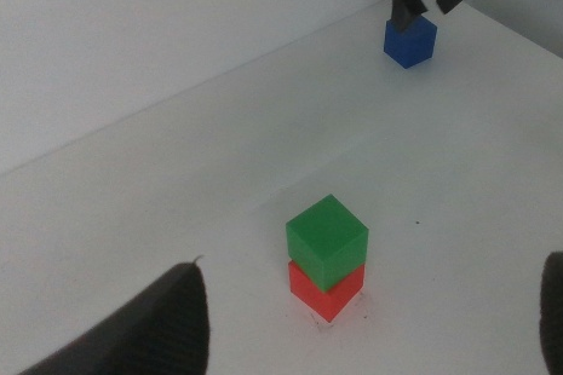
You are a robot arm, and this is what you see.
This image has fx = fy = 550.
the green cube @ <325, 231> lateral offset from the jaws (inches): 1.2 left
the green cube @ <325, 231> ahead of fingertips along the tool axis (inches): 11.7
